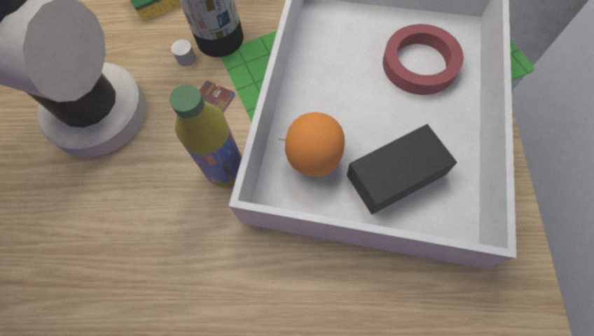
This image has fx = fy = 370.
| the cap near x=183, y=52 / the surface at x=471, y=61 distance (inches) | 16.9 |
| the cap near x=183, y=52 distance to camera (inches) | 21.8 |
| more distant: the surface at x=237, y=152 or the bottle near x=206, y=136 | surface at x=237, y=152 |
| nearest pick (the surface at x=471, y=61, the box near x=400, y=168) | box near x=400, y=168 |
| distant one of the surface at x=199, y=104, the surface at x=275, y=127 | surface at x=275, y=127 |
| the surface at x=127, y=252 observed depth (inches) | 18.4 |
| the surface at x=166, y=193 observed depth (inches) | 19.5 |
